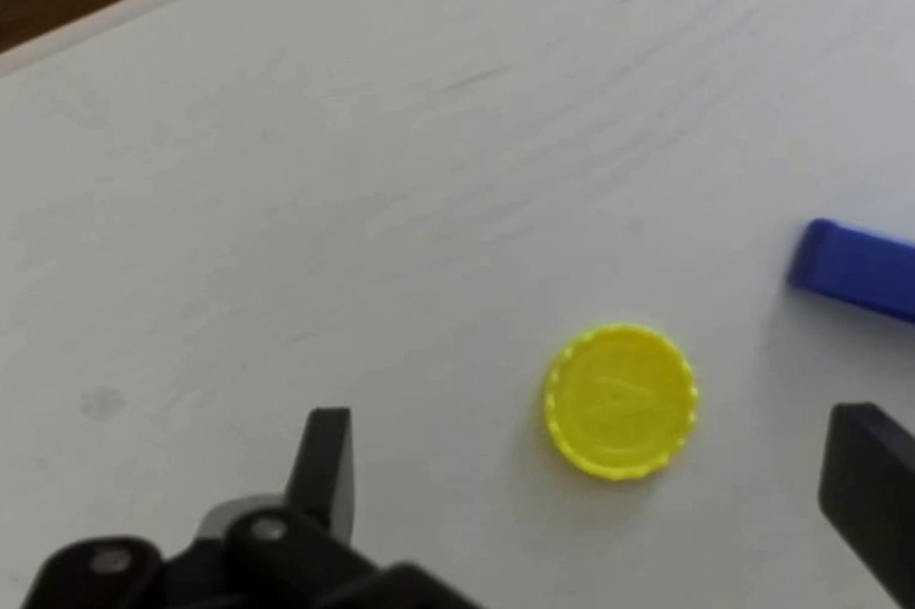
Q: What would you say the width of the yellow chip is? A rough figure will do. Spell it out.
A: three centimetres
